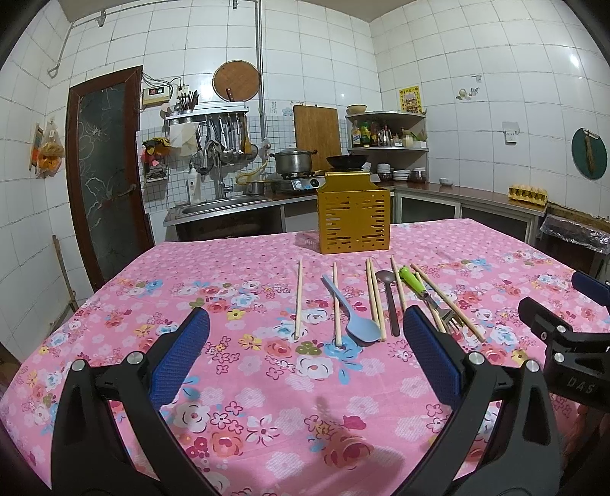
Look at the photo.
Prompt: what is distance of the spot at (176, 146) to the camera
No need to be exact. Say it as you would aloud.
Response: One hundred twenty-one centimetres.

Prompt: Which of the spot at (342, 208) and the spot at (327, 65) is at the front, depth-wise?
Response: The spot at (342, 208).

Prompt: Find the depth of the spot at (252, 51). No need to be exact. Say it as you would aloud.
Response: One hundred thirty-seven centimetres.

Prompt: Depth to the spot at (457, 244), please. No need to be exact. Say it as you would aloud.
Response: Forty-eight centimetres.

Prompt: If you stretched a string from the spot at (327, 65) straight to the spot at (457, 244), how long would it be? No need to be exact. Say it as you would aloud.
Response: Two hundred five centimetres.

